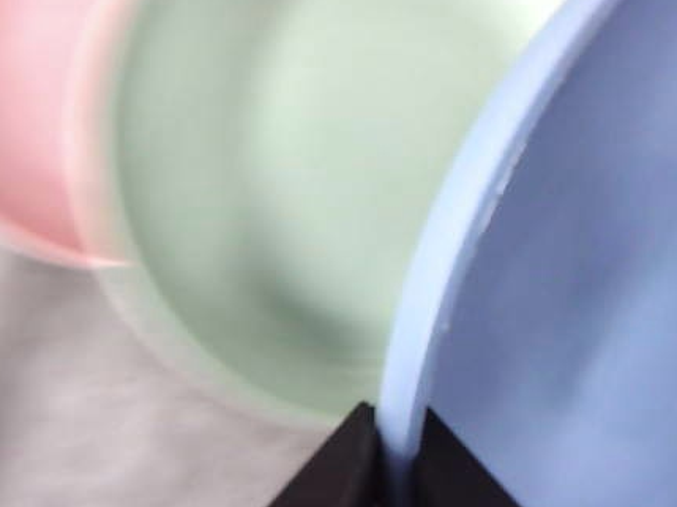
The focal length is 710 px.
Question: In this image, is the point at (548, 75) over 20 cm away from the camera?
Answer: No

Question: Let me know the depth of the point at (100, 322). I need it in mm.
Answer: 445 mm

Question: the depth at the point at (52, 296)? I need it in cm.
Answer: 47.2 cm

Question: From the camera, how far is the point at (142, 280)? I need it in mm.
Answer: 244 mm

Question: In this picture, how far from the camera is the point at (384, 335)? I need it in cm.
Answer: 28.8 cm

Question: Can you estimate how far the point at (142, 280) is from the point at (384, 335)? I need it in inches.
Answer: 3.8 in

